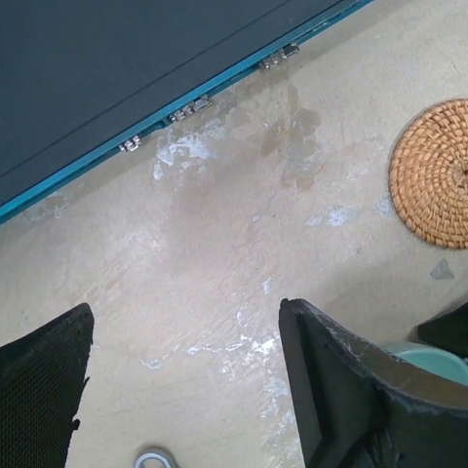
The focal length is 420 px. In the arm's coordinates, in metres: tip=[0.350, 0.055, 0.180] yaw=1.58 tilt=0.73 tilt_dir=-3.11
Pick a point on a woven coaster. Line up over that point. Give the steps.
Woven coaster: at (462, 165)
Spot straight below the gripper: (208, 249)
Gap right in the image ≈ 0.183 m
Gap up in the image ≈ 0.061 m
Image right, in the arm's axes = (cos(yaw), sin(yaw)) = (cos(1.58), sin(1.58)) = (-0.009, 1.000)
Image up, in the arm's axes = (-sin(yaw), cos(yaw)) = (-1.000, -0.009)
Move = gap right × image right + gap up × image up = 0.183 × (-0.009, 1.000) + 0.061 × (-1.000, -0.009) = (-0.063, 0.182) m
Target = tip + move = (0.350, 0.055) + (-0.063, 0.182) = (0.287, 0.237) m
Length of the move = √((-0.063)² + 0.182²) = 0.193 m
Lined up before the move (within 0.02 m)? 0.193 ≥ 0.02, so no
